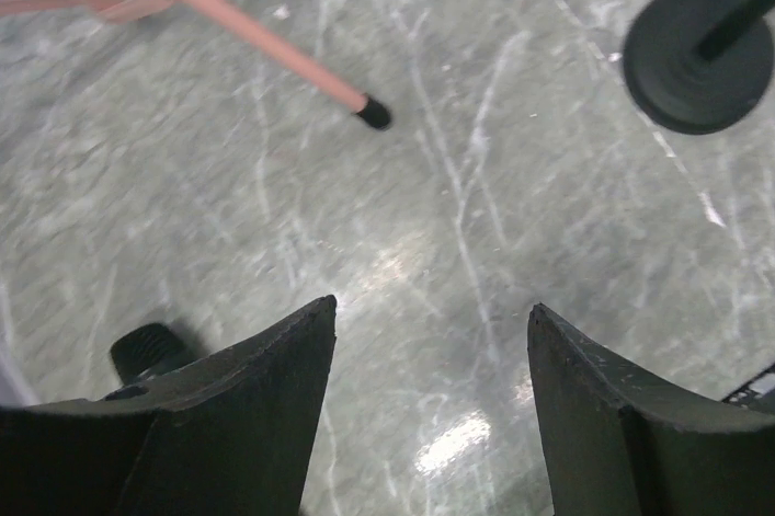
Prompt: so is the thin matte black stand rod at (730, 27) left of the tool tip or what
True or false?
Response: False.

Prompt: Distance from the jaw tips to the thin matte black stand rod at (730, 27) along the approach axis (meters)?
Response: About 0.225 m, forward only.

